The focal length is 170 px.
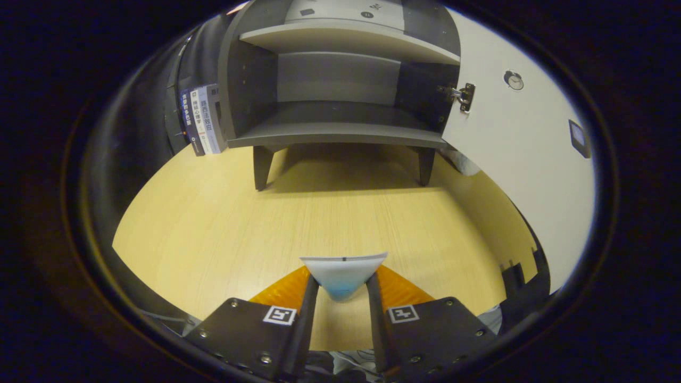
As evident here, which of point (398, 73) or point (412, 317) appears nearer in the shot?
point (412, 317)

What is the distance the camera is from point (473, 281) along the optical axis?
19.0 cm

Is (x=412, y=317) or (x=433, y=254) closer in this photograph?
(x=412, y=317)

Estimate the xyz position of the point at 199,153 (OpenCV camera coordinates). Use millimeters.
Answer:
(-464, -162, 396)

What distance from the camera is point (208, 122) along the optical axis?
13.02 inches

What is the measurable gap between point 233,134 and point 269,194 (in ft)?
0.465

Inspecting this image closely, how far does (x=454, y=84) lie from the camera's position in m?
0.187

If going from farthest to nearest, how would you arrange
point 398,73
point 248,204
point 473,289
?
point 398,73 → point 248,204 → point 473,289

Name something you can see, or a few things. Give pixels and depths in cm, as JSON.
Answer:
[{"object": "cabinet", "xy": [340, 133], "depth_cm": 21.4}]

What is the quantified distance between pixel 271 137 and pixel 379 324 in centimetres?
24.6

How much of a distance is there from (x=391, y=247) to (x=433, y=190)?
190 millimetres

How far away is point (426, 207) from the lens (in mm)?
302

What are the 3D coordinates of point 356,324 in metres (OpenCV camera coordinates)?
(0.013, 0.170, 0.152)

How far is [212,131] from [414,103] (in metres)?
0.543

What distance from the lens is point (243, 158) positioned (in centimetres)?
38.3

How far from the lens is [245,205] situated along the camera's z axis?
27.6cm

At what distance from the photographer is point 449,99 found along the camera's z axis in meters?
0.211

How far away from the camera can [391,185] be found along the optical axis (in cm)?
34.0
